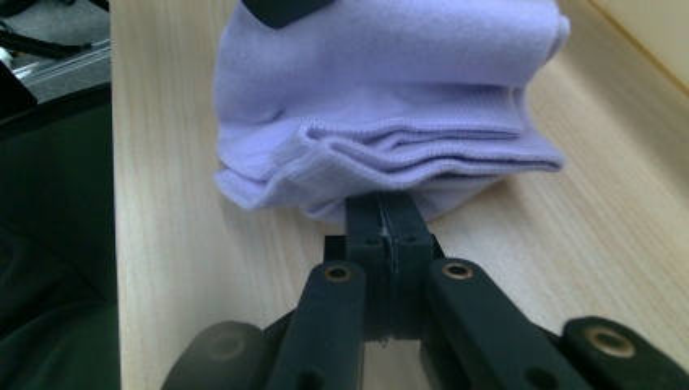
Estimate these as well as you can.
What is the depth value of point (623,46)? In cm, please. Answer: approximately 13.7 cm
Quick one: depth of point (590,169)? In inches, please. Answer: approximately 4.6 in
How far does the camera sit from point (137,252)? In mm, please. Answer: approximately 122 mm
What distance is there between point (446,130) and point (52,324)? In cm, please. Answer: approximately 22.9 cm
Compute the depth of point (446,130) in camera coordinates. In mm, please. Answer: approximately 88 mm
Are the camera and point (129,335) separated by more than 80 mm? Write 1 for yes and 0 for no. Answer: 1
